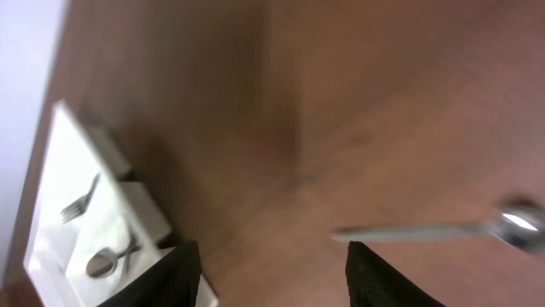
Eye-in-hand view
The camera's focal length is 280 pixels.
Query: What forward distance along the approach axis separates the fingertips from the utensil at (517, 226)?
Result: 0.058 metres
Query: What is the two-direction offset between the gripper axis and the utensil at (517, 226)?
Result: right by 0.145 metres / down by 0.035 metres
